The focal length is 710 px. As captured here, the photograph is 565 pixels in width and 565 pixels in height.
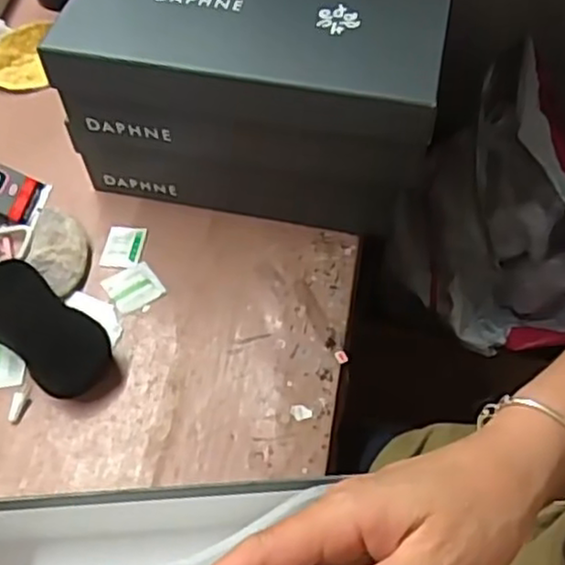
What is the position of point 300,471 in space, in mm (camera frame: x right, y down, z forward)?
(14, 143, 543)

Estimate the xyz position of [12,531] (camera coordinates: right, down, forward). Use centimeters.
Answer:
(-18.9, 17.4, 51.5)

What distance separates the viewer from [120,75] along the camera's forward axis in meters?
0.53

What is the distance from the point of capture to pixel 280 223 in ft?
2.19

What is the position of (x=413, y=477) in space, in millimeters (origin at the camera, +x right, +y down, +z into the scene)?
(51, 76, 277)

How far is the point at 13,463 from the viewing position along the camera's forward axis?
1.822ft

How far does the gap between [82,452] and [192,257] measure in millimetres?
197

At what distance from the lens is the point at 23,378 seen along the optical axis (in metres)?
0.59

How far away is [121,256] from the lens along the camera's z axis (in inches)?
25.86

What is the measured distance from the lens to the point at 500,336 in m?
0.87

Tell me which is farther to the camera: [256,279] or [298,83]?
[256,279]

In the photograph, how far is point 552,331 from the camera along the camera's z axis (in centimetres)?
85.2

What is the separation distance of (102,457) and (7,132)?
40.2cm

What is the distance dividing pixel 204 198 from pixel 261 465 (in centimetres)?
26.1

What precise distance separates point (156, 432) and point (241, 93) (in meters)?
0.27

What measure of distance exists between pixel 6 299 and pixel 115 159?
15.2cm

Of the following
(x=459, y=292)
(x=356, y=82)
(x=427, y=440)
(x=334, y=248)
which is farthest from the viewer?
(x=459, y=292)

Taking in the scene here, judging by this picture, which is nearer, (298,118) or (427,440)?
(298,118)

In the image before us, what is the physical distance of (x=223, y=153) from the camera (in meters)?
0.58

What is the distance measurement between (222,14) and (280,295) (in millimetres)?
239

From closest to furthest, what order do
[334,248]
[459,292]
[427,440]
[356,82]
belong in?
1. [356,82]
2. [427,440]
3. [334,248]
4. [459,292]

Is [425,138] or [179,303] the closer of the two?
[425,138]

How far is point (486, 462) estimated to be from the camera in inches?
11.33
